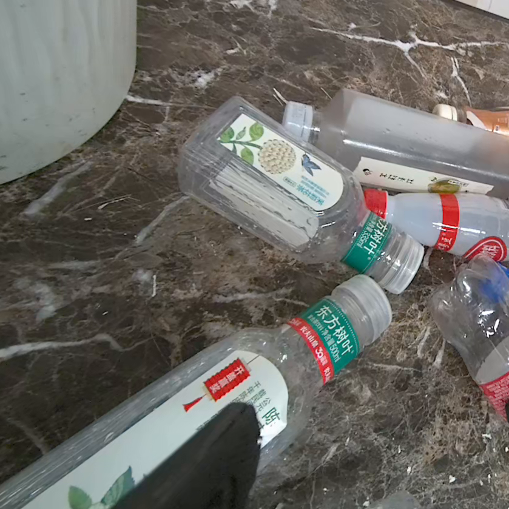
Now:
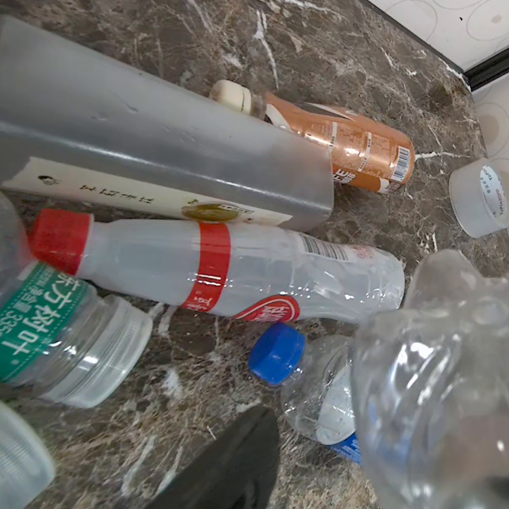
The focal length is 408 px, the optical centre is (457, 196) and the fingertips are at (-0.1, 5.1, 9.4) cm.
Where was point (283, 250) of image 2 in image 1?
[490, 209]
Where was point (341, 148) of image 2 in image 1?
out of view
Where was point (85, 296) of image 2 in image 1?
[391, 230]
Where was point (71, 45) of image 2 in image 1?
[370, 97]
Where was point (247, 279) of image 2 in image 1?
[470, 227]
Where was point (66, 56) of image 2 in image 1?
[369, 102]
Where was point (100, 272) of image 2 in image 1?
[394, 222]
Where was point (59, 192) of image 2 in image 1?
[370, 180]
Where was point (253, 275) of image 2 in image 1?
[473, 225]
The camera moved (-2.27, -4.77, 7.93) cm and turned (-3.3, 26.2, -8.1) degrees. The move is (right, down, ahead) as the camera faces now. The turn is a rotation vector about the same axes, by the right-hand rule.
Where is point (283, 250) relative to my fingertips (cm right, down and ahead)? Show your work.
Match in image 1: (490, 209)
Lens distortion: small
With the camera's turn undone = (490, 209) rotated by (3.3, -26.2, 8.1) degrees = (296, 176)
Parallax in y = 176 − 250 = -74 px
Pixels from centre = 176 − 196 = -20 px
Depth = (focal length × move down − pixels from centre × move ahead) ÷ parallax = (408 × (-4.77) − (-20) × 7.93) ÷ (-74) = (-1946.16 − (-158.6)) ÷ (-74) = -1787.56 ÷ (-74) = 24.2 cm
Right of the camera ≈ -10.4 cm
Down from the camera ≈ 3.0 cm
From the fingertips = (right, down, depth) − fingertips = (-10.4, 3.0, 24.2) − (-0.1, 5.1, 9.4) = (-10.3, -2.1, 14.8) cm
Between the fingers? no
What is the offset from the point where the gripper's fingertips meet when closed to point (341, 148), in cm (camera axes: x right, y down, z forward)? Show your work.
Match in image 1: out of view, so can't triangulate
Depth by eye ≈ 32.4 cm
Right of the camera ≈ -9.2 cm
Down from the camera ≈ -3.6 cm
From the fingertips = (right, down, depth) − fingertips = (-9.2, -3.6, 32.4) − (-0.1, 5.1, 9.4) = (-9.1, -8.7, 23.0) cm
Between the fingers? no
